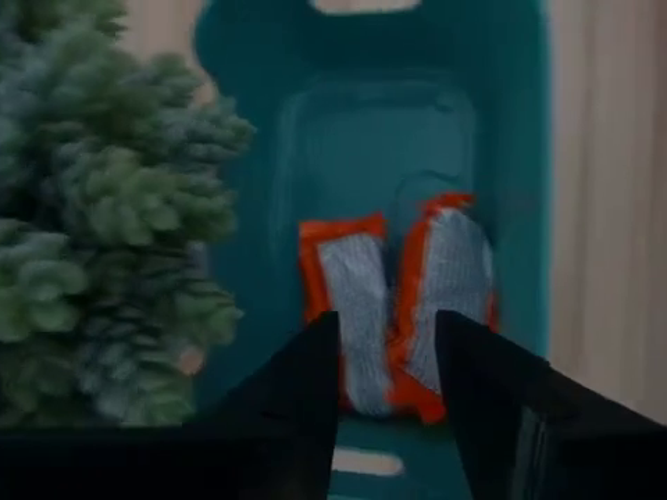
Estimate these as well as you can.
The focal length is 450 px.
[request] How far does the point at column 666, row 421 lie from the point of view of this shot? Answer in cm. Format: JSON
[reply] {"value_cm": 16.1}
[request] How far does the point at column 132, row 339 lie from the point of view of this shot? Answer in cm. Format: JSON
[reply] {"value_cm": 9.5}
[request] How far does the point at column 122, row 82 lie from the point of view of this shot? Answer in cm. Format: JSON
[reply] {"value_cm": 10.5}
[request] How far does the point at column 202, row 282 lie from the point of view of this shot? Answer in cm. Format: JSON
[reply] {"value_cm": 11.4}
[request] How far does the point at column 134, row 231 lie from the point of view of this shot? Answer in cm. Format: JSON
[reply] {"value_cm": 9.4}
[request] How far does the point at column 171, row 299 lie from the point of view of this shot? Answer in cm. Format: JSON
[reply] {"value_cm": 10.7}
